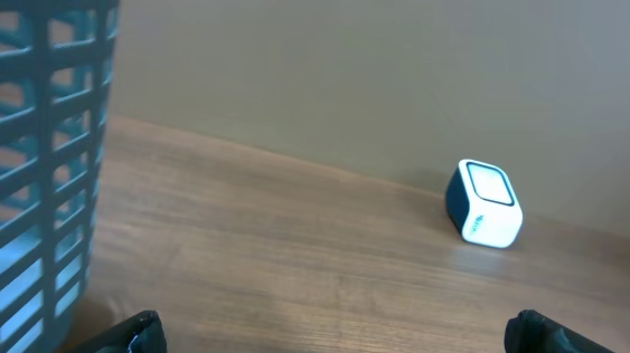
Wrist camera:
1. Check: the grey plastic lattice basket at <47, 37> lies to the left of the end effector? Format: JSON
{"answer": true}
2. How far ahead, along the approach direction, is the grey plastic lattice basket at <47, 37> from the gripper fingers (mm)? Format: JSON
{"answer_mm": 81}
